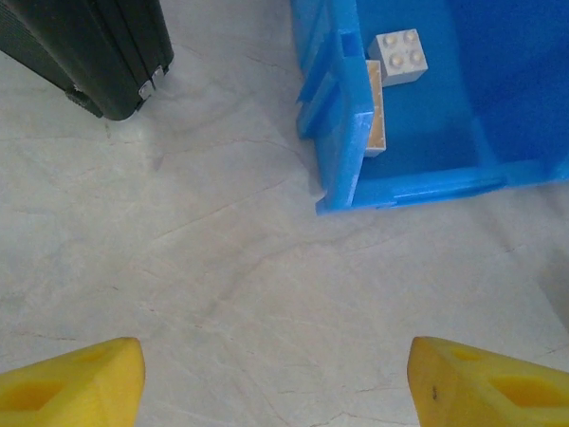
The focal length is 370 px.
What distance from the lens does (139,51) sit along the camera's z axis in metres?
0.201

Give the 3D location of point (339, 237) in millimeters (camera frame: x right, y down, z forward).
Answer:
(39, 17, 268)

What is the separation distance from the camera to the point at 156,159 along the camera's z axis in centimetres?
25.5

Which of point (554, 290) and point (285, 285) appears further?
point (554, 290)

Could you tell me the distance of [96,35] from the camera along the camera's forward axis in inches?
6.37

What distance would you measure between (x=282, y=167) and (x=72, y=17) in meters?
0.155

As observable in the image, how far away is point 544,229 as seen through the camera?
11.54 inches

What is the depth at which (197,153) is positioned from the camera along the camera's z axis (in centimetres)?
26.0

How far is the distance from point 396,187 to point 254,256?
4.11 inches

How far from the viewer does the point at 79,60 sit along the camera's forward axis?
0.165 m

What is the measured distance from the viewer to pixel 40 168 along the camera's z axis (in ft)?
0.797

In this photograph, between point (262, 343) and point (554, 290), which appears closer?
point (262, 343)

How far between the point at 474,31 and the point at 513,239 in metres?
0.158

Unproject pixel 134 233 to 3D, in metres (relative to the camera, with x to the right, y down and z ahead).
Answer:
(-0.101, 0.014, 0.247)

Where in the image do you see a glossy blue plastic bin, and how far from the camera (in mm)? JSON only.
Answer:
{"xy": [430, 141], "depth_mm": 284}

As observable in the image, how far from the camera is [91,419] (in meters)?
0.067

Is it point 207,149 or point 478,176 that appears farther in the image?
point 207,149

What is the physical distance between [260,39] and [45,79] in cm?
15.5
